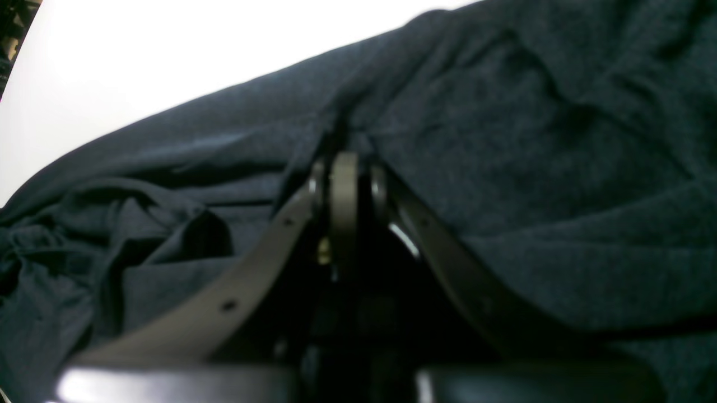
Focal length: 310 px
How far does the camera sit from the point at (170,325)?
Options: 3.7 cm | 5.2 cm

5.2 cm

